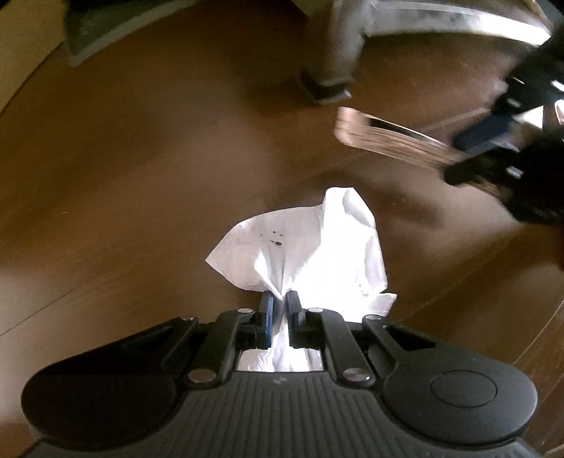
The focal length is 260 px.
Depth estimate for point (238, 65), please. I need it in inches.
8.8

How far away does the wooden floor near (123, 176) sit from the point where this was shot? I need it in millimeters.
213

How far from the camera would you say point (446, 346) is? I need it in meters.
0.064

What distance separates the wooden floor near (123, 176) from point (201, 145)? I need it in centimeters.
8.1

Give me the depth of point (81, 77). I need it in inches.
9.2

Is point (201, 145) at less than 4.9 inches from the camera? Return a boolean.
False

